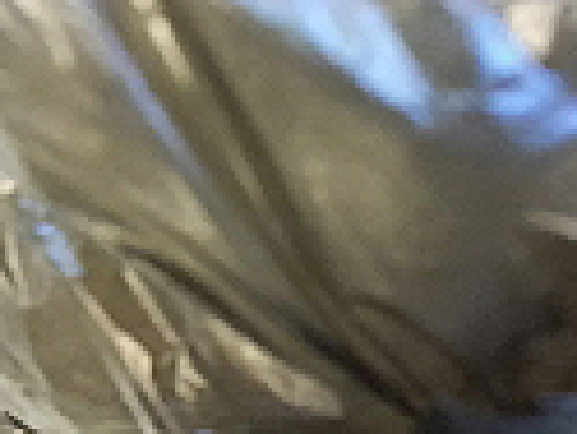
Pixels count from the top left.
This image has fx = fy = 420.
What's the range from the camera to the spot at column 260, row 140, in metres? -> 0.091 metres
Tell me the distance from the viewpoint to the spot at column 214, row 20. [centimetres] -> 8.4 centimetres
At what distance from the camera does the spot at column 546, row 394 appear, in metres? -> 0.092 metres
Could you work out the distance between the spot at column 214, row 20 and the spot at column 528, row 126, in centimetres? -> 6.4 centimetres
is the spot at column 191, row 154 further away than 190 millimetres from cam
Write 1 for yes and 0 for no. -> 0
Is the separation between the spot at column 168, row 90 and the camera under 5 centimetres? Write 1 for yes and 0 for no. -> 0
